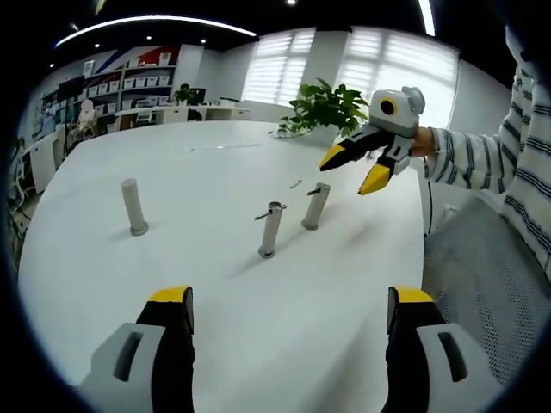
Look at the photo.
(1) How much more depth does point (409, 193) have than point (263, 245)?
Solution: 415 mm
(2) Estimate the camera's range to point (405, 154).
Solution: 202 mm
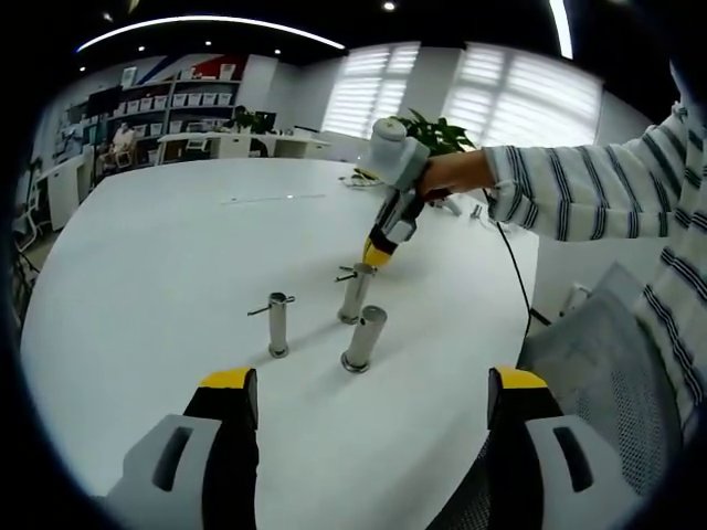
(3) How much more depth does point (546, 311) have than point (446, 190)?
Solution: 1537 mm
(4) Estimate the camera's range to point (414, 93).
Solution: 2326 mm
